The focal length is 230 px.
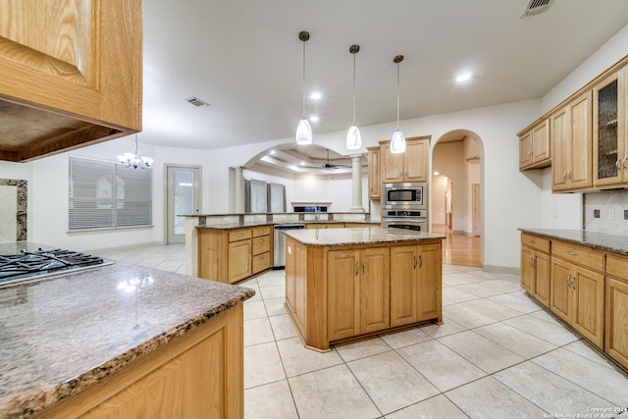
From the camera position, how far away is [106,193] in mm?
5410

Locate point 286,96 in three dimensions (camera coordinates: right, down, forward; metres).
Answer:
(-0.43, -1.75, 3.60)

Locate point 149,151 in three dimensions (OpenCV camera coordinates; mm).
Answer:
(-4413, -1555, 6250)

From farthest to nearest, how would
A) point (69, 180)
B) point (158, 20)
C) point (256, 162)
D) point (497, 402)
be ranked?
point (256, 162)
point (69, 180)
point (158, 20)
point (497, 402)

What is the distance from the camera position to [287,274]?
8.63 feet

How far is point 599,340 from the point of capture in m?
1.78

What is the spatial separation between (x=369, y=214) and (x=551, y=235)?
110 inches

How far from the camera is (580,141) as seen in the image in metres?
2.43

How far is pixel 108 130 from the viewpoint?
0.75 meters

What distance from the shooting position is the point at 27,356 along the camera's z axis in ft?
1.48

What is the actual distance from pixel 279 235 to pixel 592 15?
440cm

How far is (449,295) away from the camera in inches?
119

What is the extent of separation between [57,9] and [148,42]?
2533mm

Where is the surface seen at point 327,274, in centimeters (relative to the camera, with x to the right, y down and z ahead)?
(11, 53, 191)

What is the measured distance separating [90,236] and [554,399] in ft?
24.4

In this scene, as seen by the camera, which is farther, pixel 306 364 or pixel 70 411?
pixel 306 364

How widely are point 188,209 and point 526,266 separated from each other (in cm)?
739

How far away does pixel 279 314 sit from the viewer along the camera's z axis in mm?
2549

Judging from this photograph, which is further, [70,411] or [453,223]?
[453,223]

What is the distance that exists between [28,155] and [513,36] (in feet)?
13.0

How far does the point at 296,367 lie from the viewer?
5.64 ft

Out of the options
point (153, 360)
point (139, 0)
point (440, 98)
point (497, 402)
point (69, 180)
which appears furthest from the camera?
point (69, 180)

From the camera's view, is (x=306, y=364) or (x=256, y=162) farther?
(x=256, y=162)
